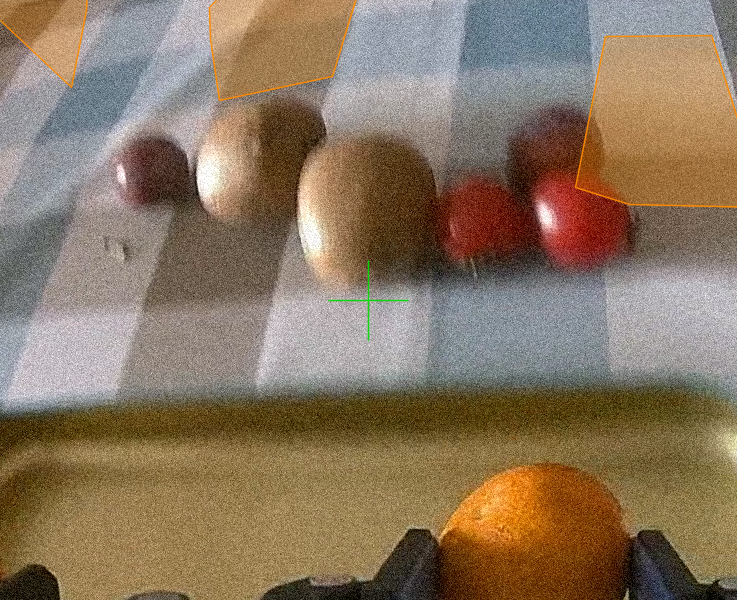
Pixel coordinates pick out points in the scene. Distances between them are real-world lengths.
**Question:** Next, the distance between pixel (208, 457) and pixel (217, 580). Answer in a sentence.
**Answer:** The direct distance between pixel (208, 457) and pixel (217, 580) works out to 1.7 inches.

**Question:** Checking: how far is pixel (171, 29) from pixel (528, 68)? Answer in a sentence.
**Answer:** The distance from pixel (171, 29) to pixel (528, 68) is 9.4 inches.

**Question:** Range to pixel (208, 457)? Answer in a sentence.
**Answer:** Pixel (208, 457) appears at a camera distance of 10.6 inches.

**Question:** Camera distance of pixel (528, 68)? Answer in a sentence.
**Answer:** Pixel (528, 68) lies at roughly 14.0 inches from the camera.

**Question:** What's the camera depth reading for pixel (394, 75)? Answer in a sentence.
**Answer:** From the lens, pixel (394, 75) is about 14.8 inches away.

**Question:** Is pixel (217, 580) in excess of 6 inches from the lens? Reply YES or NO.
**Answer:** YES

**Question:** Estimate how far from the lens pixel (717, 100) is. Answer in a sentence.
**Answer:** Pixel (717, 100) lies at roughly 12.4 inches from the camera.

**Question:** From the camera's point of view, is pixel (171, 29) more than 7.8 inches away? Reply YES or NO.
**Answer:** YES

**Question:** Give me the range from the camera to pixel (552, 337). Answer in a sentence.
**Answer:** Pixel (552, 337) sits 10.5 inches from the camera.

